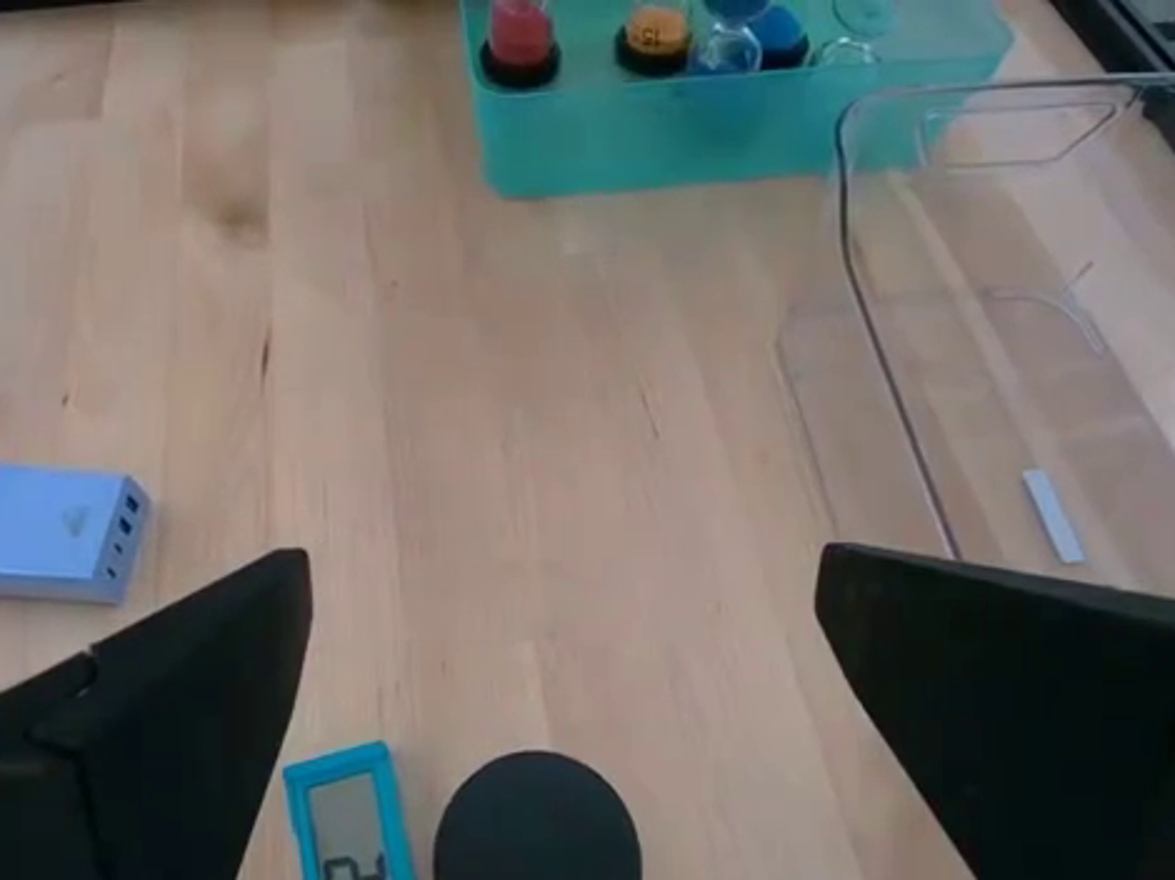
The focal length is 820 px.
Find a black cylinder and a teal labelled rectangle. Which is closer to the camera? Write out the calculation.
Black cylinder: at (538, 828), depth ≈ 18.3 cm
Teal labelled rectangle: at (346, 846), depth ≈ 25.9 cm
Depths: 18.3 < 25.9
Closer: black cylinder
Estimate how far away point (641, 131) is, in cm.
38.9
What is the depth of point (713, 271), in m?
0.393
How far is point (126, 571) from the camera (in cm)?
31.3
